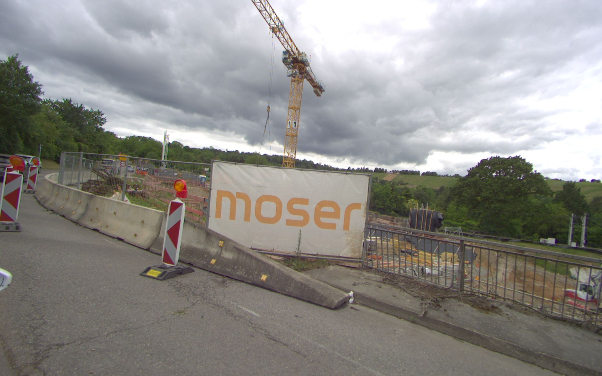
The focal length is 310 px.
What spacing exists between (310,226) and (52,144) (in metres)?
55.4

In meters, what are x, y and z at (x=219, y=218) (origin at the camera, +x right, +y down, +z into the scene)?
(-1.78, 0.46, 6.69)

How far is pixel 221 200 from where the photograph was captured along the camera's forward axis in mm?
6661

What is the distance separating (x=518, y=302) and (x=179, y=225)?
33.9 meters

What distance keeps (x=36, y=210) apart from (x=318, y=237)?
9581 millimetres

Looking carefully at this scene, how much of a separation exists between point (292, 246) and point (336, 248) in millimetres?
955

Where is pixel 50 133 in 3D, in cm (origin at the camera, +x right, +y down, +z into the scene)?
(-3559, -852, 4374)

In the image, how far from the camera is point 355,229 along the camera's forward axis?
6.64 meters

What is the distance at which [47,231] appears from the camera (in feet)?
23.5

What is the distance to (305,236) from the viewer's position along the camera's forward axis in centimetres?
661

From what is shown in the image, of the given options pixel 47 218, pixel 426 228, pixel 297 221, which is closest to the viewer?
pixel 297 221

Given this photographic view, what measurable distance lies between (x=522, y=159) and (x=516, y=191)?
28.3ft

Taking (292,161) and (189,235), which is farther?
(292,161)

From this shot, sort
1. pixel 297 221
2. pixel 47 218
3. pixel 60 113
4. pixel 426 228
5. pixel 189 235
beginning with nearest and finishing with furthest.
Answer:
1. pixel 189 235
2. pixel 297 221
3. pixel 47 218
4. pixel 426 228
5. pixel 60 113

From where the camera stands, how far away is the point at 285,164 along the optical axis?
193 ft

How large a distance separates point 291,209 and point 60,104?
7576 cm

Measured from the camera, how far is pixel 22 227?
23.7 feet

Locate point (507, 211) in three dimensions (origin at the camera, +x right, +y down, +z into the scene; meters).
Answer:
(50.61, 3.60, 76.22)

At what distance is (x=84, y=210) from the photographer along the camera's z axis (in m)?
8.69

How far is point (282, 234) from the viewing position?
21.7 ft

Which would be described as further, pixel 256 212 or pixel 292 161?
pixel 292 161

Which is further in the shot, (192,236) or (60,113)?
(60,113)

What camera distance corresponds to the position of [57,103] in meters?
61.6
